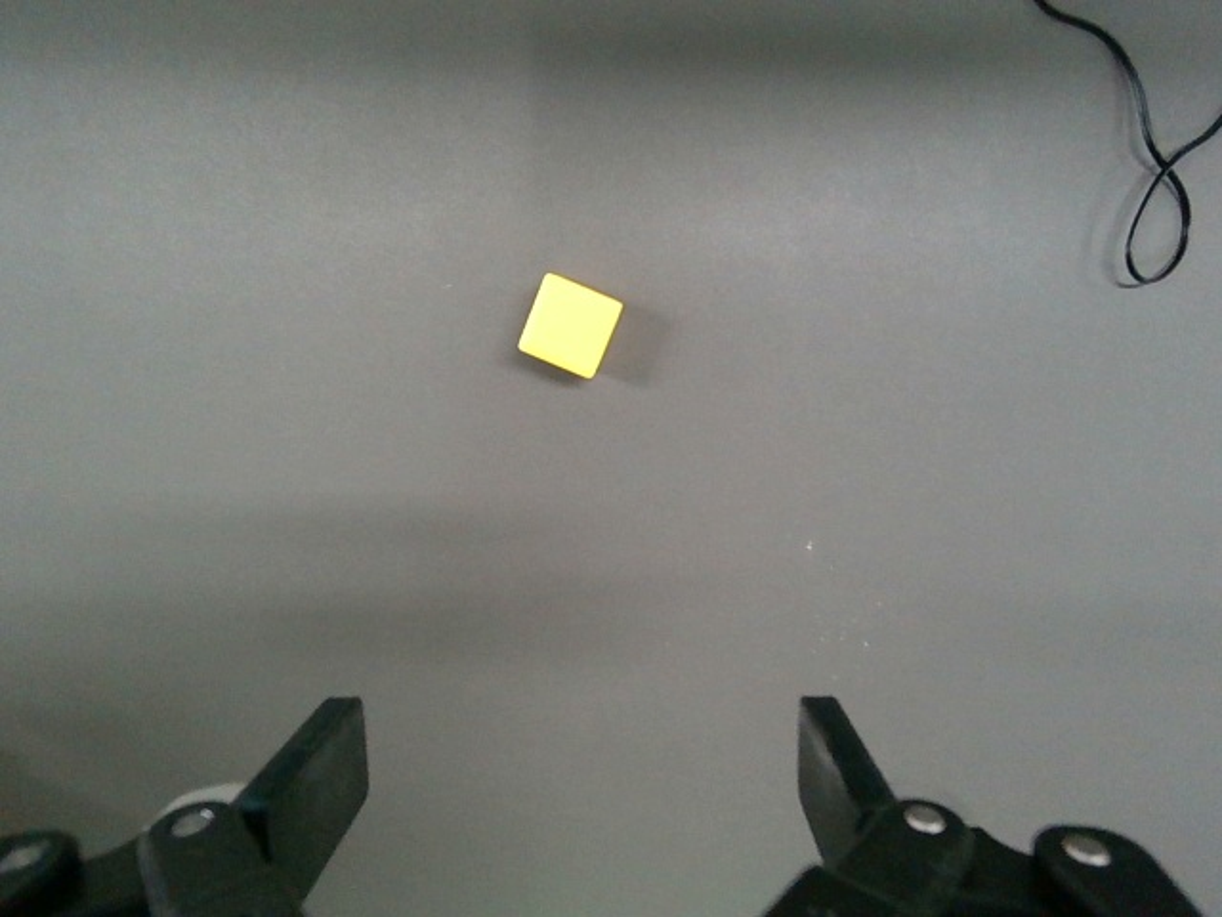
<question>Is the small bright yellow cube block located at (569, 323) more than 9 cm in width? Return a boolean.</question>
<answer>false</answer>
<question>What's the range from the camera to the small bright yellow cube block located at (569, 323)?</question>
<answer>454 mm, roughly.</answer>
